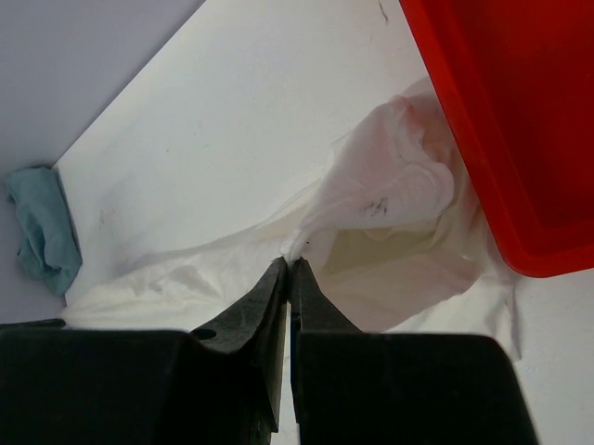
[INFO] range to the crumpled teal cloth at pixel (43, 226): 75.0 centimeters.
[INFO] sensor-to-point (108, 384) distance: 3.1 centimeters.
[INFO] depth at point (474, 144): 23.4 centimeters.
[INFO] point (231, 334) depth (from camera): 7.3 centimeters.
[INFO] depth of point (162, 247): 58.1 centimeters.
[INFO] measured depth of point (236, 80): 45.8 centimeters.
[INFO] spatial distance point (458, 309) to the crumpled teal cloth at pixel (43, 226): 80.7 centimeters.
